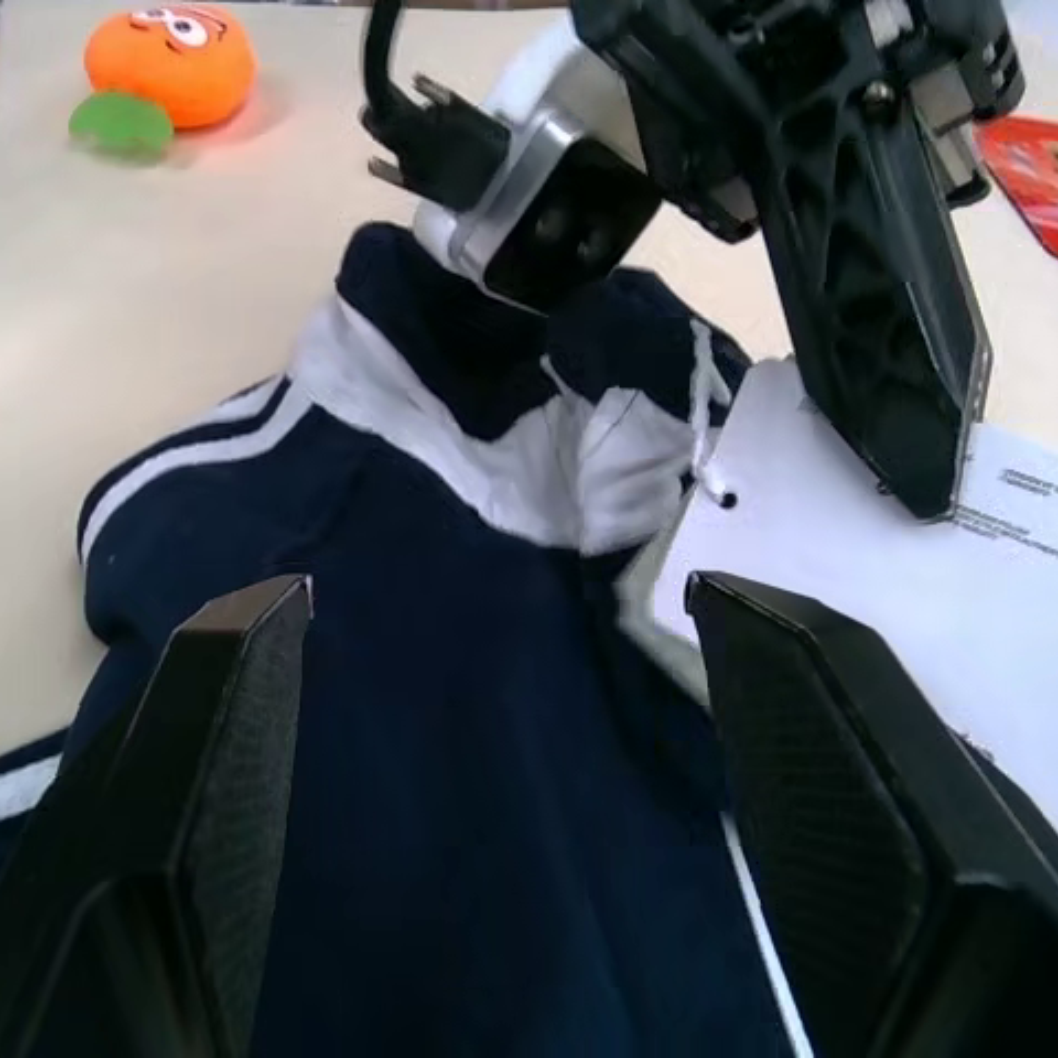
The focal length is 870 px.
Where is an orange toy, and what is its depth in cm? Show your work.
Location: (181, 56)
Edge pixels: (87, 66), (254, 66)
Size in the image = 254 − 87 = 167 px
Real size ≈ 8.1 cm
Distance = focal length × real size ÷ size in the image = 870 × 8.1 ÷ 167 = 42.2 cm
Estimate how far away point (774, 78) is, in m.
0.159
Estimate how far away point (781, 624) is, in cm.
8.1
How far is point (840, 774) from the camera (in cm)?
6.8
